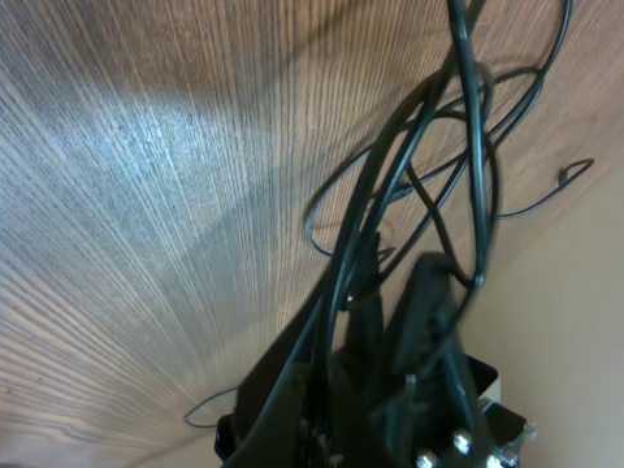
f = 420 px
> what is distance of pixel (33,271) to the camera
20.1 centimetres
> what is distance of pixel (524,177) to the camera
36.6 centimetres
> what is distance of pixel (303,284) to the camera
36.6 centimetres
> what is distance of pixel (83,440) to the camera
51.4 centimetres
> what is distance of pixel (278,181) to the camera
22.2 centimetres
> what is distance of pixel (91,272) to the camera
22.2 centimetres
